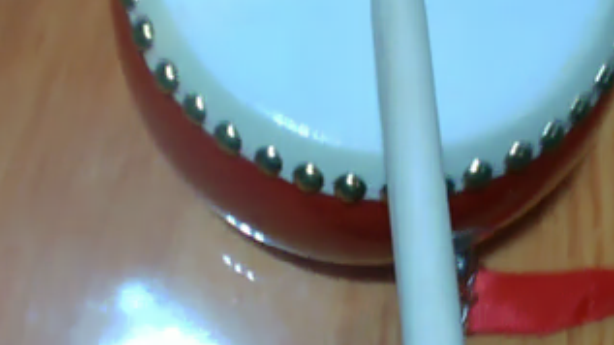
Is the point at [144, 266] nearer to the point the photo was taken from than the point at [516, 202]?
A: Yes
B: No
B: No

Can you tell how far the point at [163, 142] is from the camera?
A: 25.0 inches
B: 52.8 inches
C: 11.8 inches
C: 11.8 inches

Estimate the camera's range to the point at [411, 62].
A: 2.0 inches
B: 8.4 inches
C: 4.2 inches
B: 8.4 inches

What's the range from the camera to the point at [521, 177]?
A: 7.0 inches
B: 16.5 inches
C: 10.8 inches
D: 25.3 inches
C: 10.8 inches

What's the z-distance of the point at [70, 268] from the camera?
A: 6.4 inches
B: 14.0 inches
B: 14.0 inches

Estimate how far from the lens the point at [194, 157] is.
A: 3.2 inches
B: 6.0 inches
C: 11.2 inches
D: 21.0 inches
C: 11.2 inches

